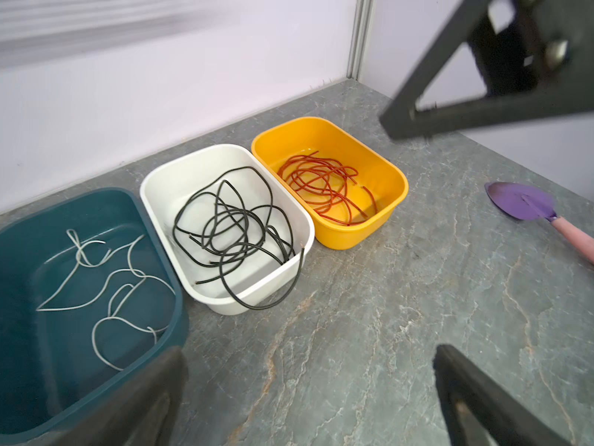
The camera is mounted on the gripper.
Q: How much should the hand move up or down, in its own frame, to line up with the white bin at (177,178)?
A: 3.5 centimetres down.
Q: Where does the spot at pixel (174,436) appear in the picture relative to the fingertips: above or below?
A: Below.
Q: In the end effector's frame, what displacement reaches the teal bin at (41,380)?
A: 26.5 centimetres left; 16.2 centimetres down; 10.1 centimetres forward.
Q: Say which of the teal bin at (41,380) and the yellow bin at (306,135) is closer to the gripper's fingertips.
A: The teal bin.
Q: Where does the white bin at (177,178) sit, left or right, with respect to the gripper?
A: Left.
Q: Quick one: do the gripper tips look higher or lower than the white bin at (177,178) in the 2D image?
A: Lower.
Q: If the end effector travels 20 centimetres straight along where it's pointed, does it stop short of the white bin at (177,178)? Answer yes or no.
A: Yes.
